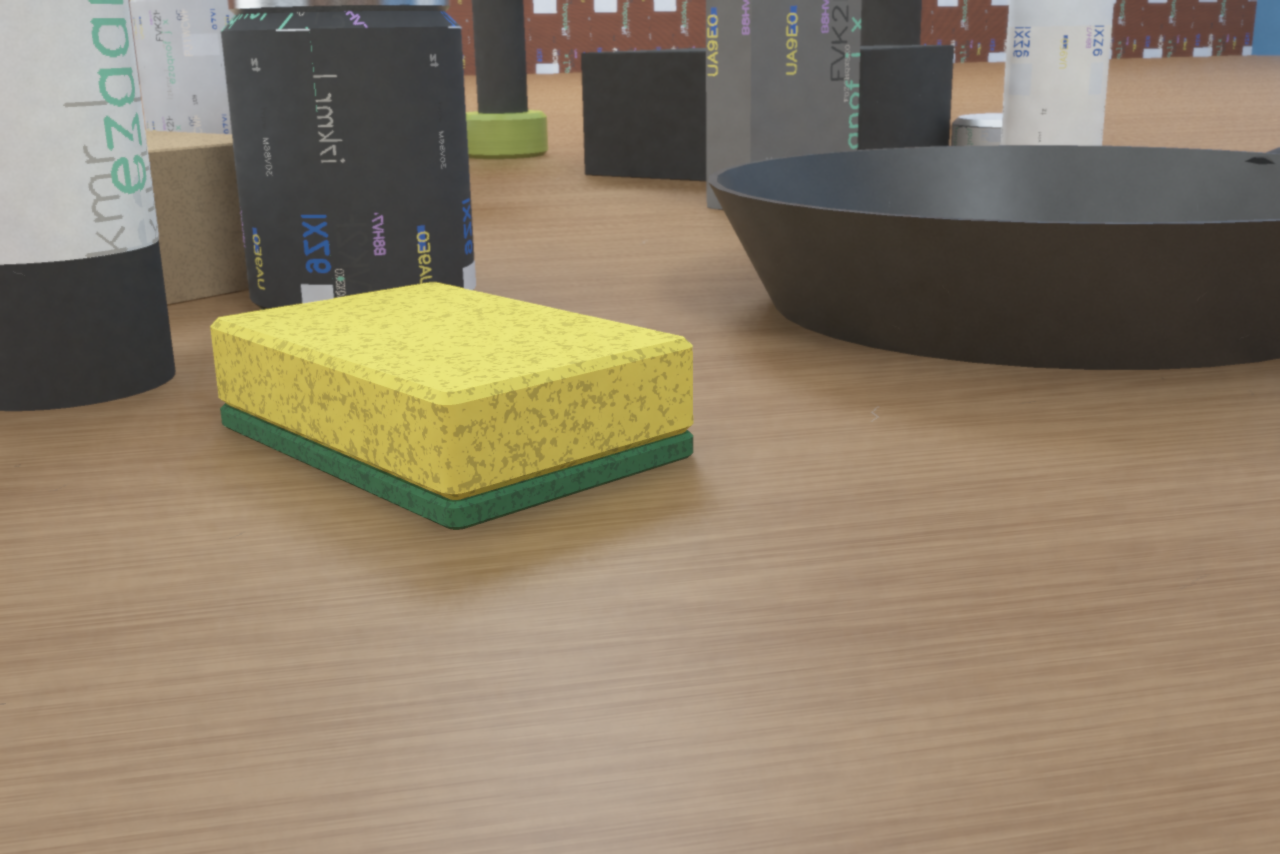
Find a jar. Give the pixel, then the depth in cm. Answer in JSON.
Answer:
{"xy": [349, 146], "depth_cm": 42.0}

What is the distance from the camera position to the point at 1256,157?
502 millimetres

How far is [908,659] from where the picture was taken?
0.201 m

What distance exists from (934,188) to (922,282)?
0.200 meters

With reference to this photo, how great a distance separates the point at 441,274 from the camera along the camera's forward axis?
17.65 inches

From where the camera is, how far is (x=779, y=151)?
698mm

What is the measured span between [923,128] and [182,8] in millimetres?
532

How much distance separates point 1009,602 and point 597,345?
109 mm

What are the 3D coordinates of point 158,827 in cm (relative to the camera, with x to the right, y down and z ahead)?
(-6.1, 5.0, 16.2)

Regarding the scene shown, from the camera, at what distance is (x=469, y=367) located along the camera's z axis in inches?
10.58

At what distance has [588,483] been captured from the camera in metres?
0.277

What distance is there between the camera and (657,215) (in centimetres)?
69.7

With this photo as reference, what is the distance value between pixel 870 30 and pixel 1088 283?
84.4cm

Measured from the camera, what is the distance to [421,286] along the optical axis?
0.358 metres

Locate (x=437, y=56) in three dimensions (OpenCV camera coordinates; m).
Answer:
(-0.068, -0.124, 0.431)

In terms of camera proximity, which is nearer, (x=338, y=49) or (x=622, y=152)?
(x=338, y=49)

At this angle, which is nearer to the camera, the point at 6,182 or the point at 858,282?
the point at 6,182

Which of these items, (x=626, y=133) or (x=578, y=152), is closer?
(x=626, y=133)
